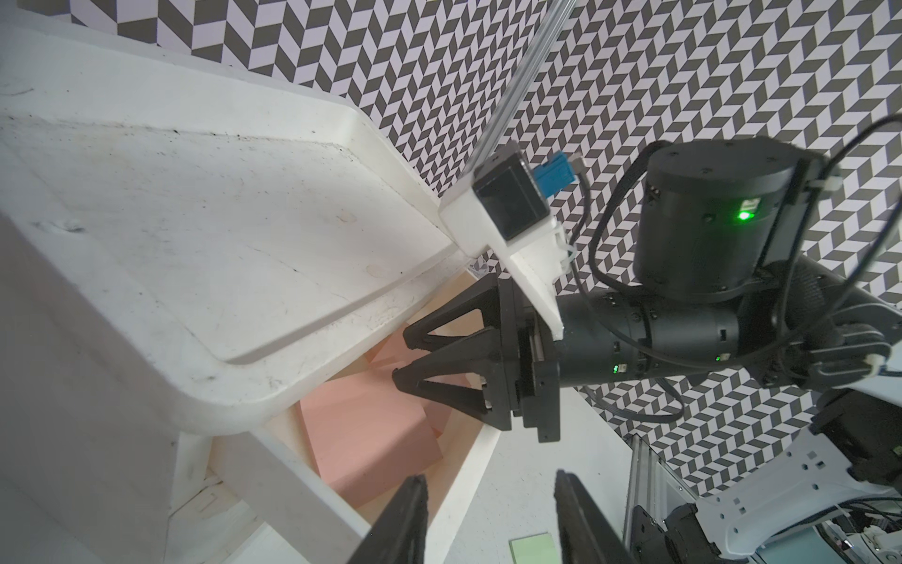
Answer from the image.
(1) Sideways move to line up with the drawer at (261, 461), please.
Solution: left 99 millimeters
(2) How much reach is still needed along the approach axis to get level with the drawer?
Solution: roughly 35 millimeters
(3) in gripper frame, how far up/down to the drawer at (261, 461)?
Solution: down 36 millimeters
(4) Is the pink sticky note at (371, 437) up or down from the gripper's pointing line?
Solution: down
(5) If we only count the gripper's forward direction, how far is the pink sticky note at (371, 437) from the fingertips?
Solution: roughly 103 millimeters
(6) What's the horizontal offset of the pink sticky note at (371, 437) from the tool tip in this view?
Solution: left 79 millimeters
